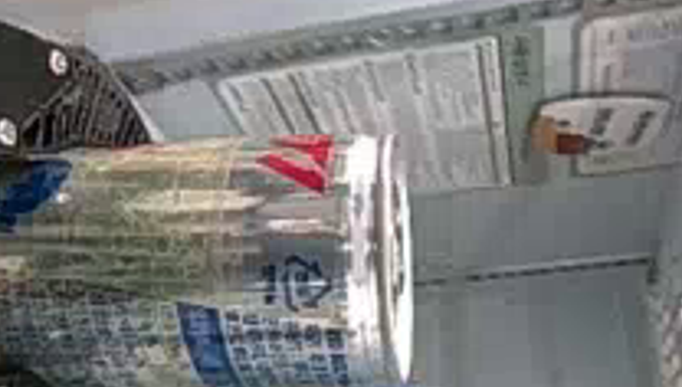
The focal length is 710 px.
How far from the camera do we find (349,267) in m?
0.130

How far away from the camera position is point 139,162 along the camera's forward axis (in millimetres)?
148

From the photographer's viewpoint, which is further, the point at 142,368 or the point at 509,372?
the point at 509,372

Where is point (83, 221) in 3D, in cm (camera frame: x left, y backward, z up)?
(5.0, -14.1, -0.6)

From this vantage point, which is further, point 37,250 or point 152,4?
point 152,4

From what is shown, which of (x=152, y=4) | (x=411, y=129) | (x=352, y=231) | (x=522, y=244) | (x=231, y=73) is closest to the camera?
(x=352, y=231)

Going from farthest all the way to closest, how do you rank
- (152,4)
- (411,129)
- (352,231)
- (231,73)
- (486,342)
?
1. (486,342)
2. (411,129)
3. (231,73)
4. (152,4)
5. (352,231)

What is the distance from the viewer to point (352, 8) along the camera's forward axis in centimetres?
32.3

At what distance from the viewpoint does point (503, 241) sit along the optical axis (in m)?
0.508

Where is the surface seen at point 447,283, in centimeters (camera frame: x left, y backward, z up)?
(-8.6, -56.9, -7.3)

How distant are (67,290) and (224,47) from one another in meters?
0.224

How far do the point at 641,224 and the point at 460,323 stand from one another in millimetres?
166

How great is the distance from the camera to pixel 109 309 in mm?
137

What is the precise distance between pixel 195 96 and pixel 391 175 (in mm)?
253

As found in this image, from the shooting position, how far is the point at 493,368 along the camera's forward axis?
0.550 metres

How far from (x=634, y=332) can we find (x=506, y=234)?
14.1cm

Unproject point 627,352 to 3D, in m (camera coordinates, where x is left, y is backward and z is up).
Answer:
(-0.221, -0.529, -0.122)

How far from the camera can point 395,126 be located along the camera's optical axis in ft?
1.298

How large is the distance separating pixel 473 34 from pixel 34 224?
9.49 inches

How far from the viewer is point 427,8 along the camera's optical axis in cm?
32.1

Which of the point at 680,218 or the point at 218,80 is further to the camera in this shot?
the point at 680,218

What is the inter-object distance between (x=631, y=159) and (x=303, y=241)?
13.19 inches

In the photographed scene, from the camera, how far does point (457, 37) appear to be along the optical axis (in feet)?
1.106
